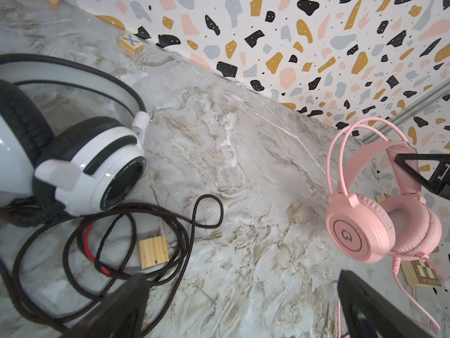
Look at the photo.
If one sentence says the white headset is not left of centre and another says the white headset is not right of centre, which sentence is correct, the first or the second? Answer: The second
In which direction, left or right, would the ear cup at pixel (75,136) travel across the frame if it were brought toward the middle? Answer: Right
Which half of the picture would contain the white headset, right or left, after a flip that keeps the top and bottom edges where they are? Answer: Right
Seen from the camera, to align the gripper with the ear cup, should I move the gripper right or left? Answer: Left
